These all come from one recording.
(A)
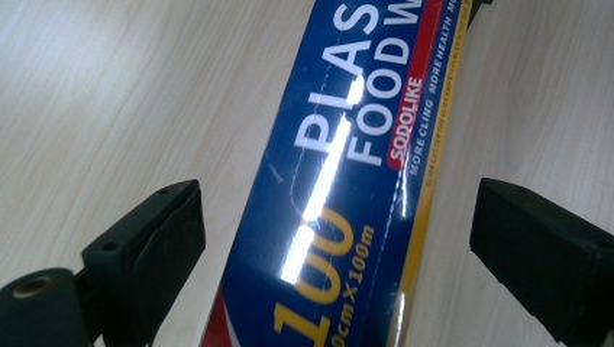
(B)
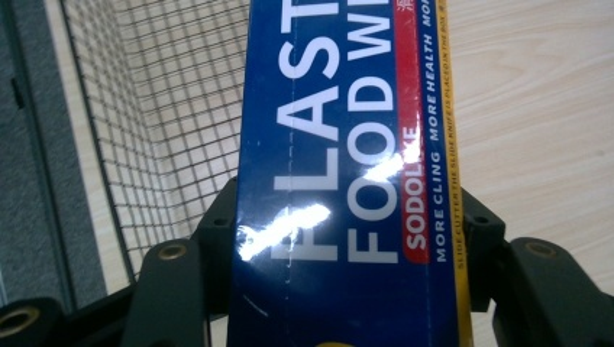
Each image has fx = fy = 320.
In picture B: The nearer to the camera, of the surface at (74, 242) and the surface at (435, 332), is the surface at (435, 332).
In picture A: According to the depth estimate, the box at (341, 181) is 9 cm from the camera.
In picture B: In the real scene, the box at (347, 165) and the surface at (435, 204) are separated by 2 cm, point to point.
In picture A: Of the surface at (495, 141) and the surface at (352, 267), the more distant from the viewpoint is the surface at (495, 141).
